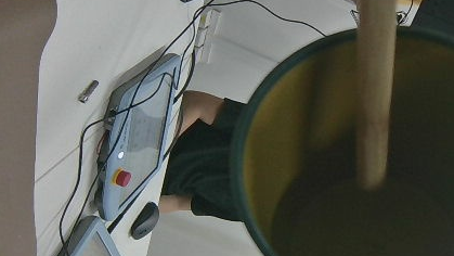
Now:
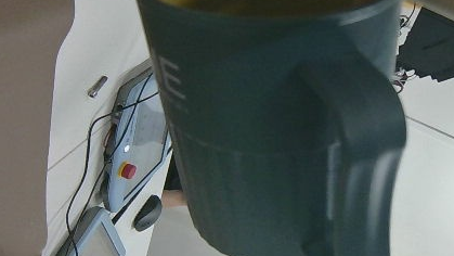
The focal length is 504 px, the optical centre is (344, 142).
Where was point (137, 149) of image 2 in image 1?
[131, 155]
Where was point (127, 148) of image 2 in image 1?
[121, 154]
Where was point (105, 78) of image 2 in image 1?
[96, 83]
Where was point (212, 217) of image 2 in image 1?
moved
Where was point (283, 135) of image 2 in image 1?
moved
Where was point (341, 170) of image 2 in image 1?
moved
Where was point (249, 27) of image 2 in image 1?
moved
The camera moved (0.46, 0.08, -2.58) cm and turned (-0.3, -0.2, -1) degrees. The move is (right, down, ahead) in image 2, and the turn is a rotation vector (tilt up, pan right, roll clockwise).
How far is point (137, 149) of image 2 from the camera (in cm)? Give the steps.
In image 1: (131, 155)
Lens distortion: small
Without the rotation = (131, 155) rotated by (0.3, 0.2, 1) degrees = (133, 149)
Parallax in x = 133 - 137 = -4 px, too small to triangulate
Depth by eye: about 97.9 cm
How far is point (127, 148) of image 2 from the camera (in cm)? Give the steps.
In image 1: (121, 154)
Lens distortion: small
Without the rotation = (121, 154) rotated by (0.3, 0.2, 1) degrees = (123, 147)
Parallax in x = 123 - 127 = -4 px, too small to triangulate
Depth by eye: about 91.6 cm
